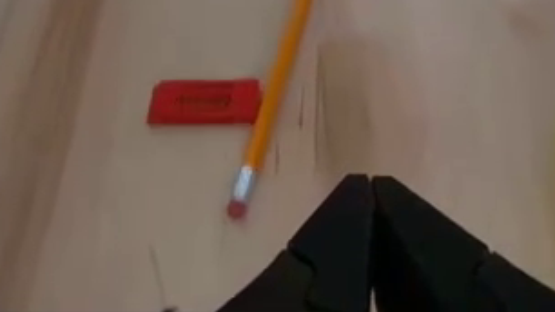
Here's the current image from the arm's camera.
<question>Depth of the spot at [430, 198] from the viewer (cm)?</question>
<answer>24.5</answer>
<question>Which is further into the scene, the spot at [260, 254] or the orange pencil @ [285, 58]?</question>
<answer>orange pencil @ [285, 58]</answer>
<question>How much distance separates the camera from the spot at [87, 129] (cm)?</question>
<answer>27.8</answer>
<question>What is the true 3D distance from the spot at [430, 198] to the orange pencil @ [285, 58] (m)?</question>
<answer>0.096</answer>
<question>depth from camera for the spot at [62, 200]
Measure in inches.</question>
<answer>10.3</answer>
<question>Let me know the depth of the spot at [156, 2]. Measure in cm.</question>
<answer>31.4</answer>
